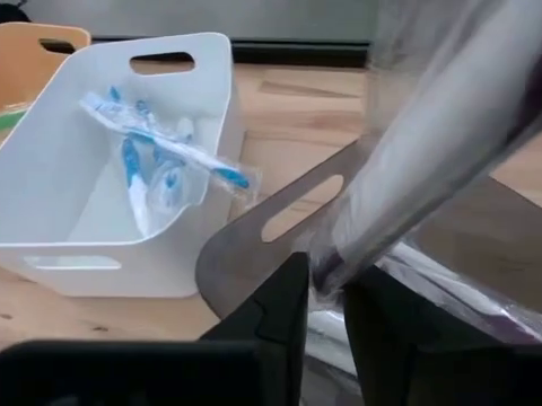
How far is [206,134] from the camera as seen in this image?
33.7 cm

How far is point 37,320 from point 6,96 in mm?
261

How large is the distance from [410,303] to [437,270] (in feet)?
0.56

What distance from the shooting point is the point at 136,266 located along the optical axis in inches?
8.04

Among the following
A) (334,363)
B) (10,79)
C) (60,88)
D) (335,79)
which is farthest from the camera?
(10,79)

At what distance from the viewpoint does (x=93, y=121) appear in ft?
1.03

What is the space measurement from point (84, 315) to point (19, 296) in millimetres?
58

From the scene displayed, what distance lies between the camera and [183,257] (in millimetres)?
211

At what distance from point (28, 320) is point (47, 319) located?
0.01m

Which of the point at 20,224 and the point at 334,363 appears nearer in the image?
the point at 334,363

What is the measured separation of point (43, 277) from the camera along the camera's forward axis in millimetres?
231

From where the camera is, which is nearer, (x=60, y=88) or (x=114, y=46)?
(x=60, y=88)

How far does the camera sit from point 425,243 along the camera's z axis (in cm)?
23.9

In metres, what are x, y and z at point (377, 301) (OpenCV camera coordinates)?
(0.022, 0.020, 0.073)

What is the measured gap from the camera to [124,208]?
0.30 metres

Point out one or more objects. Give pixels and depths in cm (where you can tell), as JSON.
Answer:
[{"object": "dark grey bin", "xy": [494, 244], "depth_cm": 23.1}, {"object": "purple toothbrush", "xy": [460, 124]}]

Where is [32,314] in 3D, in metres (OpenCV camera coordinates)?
(-0.164, 0.077, 0.260)

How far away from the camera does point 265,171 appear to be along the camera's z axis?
30.5 centimetres
